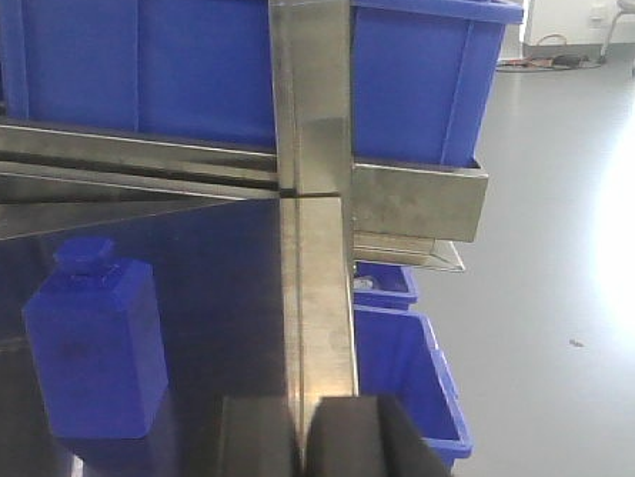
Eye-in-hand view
| measured depth of the spot at (x=617, y=264) (m) | 2.13 |
| estimated depth of the spot at (x=483, y=372) (m) | 1.65 |
| farther-by the spot at (x=630, y=319) vs the spot at (x=226, y=27) (m) | 1.23 |
